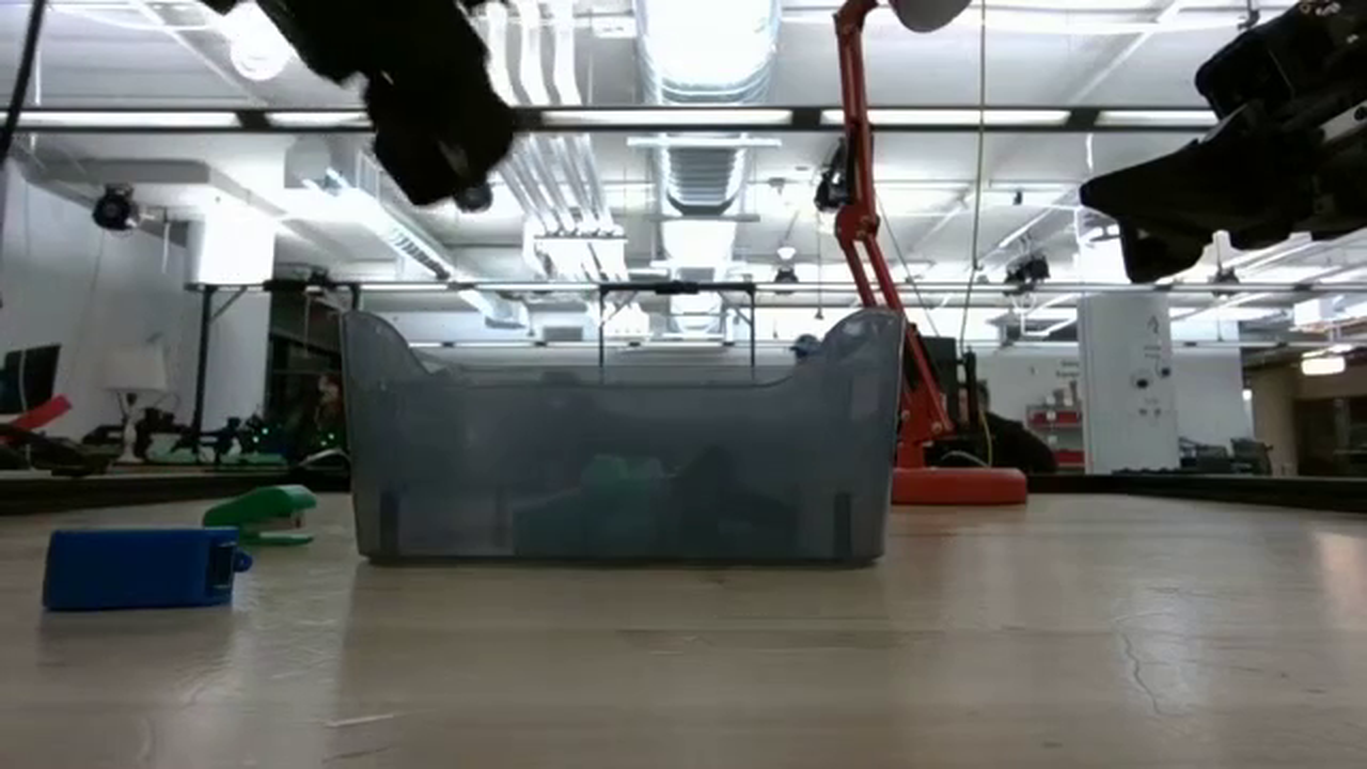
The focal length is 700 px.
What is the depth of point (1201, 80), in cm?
39.5
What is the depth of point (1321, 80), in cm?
34.5
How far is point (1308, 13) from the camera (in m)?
0.340
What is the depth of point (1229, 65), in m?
0.377
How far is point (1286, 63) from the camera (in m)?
0.349
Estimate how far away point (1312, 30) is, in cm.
33.7
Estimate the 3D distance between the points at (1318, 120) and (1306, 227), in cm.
6.0
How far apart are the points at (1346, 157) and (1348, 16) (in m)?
0.066
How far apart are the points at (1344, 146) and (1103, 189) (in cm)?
9.4
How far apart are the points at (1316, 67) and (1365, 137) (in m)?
0.061
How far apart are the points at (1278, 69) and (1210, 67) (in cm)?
4.2
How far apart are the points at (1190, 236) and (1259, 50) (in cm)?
9.8
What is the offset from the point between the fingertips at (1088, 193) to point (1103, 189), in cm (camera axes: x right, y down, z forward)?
0.4, 0.0, -0.6
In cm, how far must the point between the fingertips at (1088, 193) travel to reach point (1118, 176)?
1.5
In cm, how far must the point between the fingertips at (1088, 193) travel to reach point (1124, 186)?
1.6
